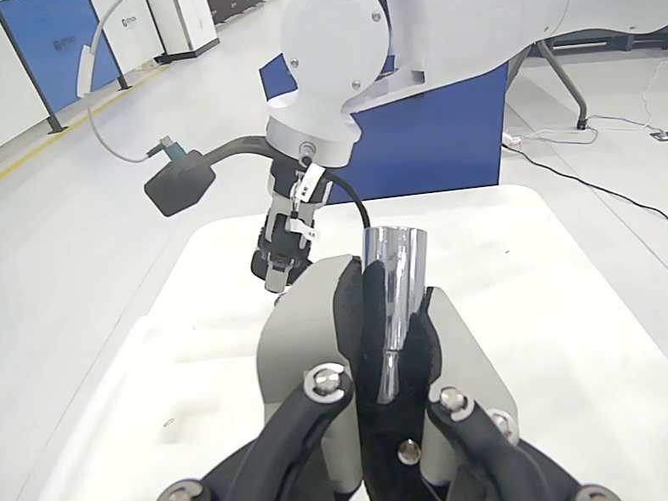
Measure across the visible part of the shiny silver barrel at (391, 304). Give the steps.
True size ≈ 5.3 cm
Opposite edges: (388, 401), (395, 227)
Apparent size = √((395 − 388)² + (401 − 227)²) = 174 px
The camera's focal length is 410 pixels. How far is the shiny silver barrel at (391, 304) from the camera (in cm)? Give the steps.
Distance from the camera = focal length × true size / apparent size = 410 × 5.3 / 174 = 12.5 cm
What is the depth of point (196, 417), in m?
0.37
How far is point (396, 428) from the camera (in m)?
0.12
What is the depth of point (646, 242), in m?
1.57
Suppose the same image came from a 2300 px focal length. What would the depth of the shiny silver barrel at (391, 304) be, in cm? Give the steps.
Distance from the camera = focal length × true size / apparent size = 2300 × 5.3 / 174 = 70.1 cm
